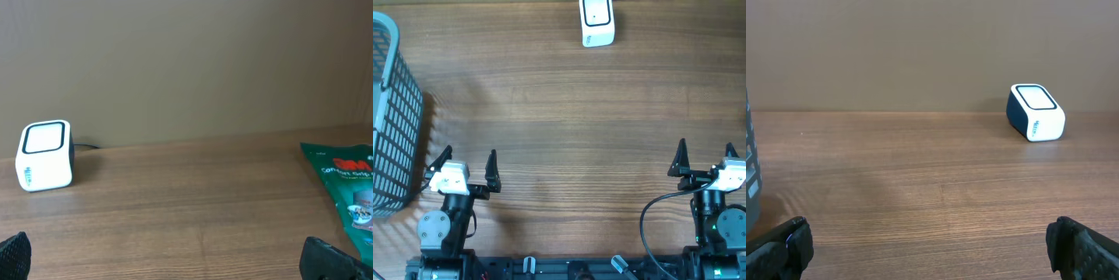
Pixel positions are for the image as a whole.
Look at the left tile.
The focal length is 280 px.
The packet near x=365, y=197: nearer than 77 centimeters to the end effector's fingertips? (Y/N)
Y
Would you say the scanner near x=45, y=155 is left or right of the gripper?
left
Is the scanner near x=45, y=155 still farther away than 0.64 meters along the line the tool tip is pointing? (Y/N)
N
